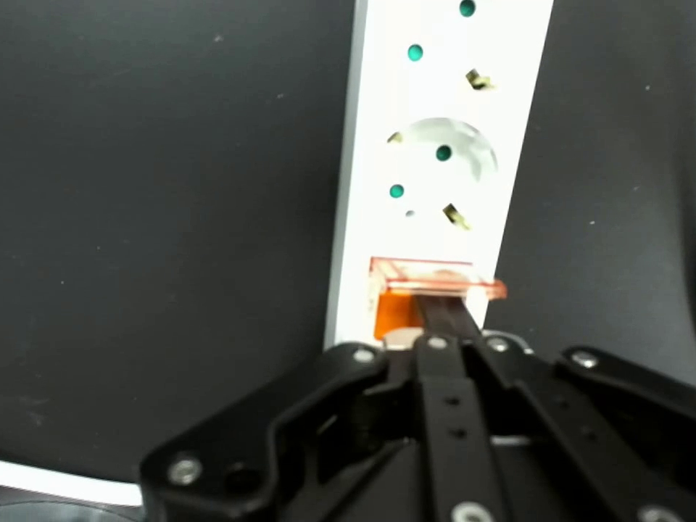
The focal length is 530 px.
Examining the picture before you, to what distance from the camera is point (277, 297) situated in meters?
0.207

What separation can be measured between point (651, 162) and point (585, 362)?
11.8 cm

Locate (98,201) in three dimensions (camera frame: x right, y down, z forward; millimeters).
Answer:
(-88, -21, 187)

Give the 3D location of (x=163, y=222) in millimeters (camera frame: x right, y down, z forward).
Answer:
(-67, -14, 192)

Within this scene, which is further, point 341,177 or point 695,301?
point 695,301

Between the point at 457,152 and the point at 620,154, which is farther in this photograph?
the point at 620,154

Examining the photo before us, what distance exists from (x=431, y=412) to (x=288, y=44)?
130 millimetres

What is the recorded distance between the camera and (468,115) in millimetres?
159

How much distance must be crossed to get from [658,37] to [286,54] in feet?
0.417

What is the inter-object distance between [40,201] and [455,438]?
0.166 metres

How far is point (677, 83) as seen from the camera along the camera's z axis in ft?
0.626

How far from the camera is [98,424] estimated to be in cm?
22.2

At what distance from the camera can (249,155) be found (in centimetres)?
18.6

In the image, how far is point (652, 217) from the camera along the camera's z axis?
21.0 centimetres

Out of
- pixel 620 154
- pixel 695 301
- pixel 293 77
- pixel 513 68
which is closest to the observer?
pixel 513 68

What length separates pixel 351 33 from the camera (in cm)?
17.4

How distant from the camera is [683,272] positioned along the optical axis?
0.722 ft

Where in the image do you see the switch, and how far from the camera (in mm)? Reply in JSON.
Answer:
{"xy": [396, 313], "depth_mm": 167}
